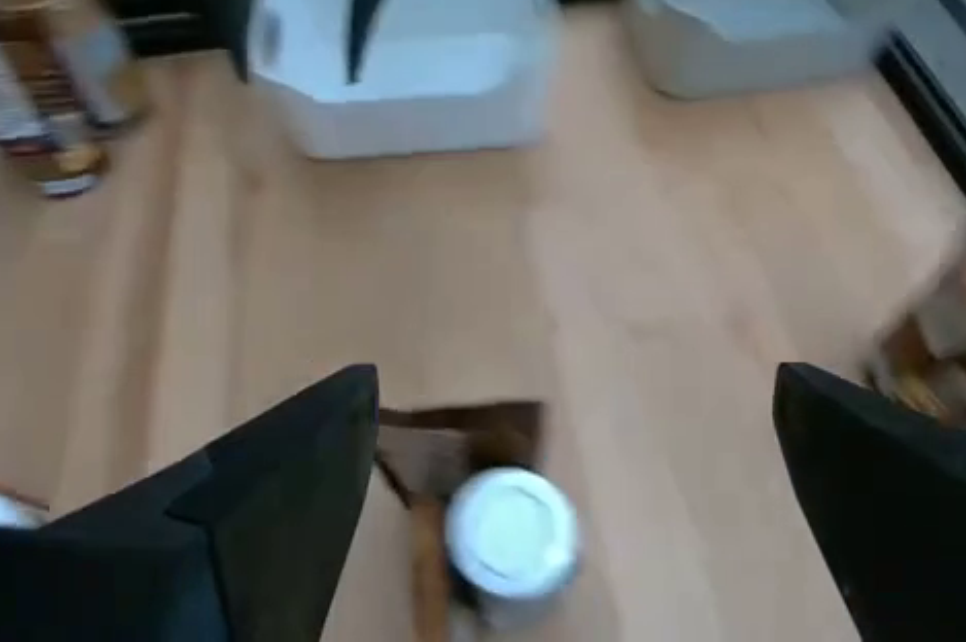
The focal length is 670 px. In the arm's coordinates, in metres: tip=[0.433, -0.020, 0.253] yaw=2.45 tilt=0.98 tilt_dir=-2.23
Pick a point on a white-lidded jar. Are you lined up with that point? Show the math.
White-lidded jar: pixel (513, 525)
Where the gripper would land if lowered straight down: (567, 579)
Offset right in the picture ~ -0.018 m
Offset up in the picture ~ 0.017 m
Picture right, in the arm's axes = (cos(yaw), sin(yaw)) = (cos(2.45), sin(2.45)) = (-0.770, 0.638)
Picture up, in the arm's axes = (-sin(yaw), cos(yaw)) = (-0.638, -0.770)
Move = offset right * picture right + offset up * picture up = -0.018 * (-0.770, 0.638) + 0.017 * (-0.638, -0.770) = (0.003, -0.025) m
New position = tip + move = (0.433, -0.020) + (0.003, -0.025) = (0.436, -0.045) m
Distance to move = sqrt(0.003**2 + (-0.025)**2) = 0.025 m
Lined up (within 0.02 m)? 0.025 >= 0.02, so no
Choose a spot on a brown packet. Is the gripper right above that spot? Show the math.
Brown packet: pixel (443, 443)
Where the gripper would land if lowered straight down: (567, 579)
Offset right in the picture ~ -0.044 m
Offset up in the picture ~ 0.047 m
Picture right, in the arm's axes = (cos(yaw), sin(yaw)) = (cos(2.45), sin(2.45)) = (-0.770, 0.638)
Picture up, in the arm's axes = (-sin(yaw), cos(yaw)) = (-0.638, -0.770)
Move = offset right * picture right + offset up * picture up = -0.044 * (-0.770, 0.638) + 0.047 * (-0.638, -0.770) = (0.004, -0.064) m
New position = tip + move = (0.433, -0.020) + (0.004, -0.064) = (0.437, -0.084) m
Distance to move = sqrt(0.004**2 + (-0.064)**2) = 0.064 m
Lined up (within 0.02 m)? 0.064 >= 0.02, so no
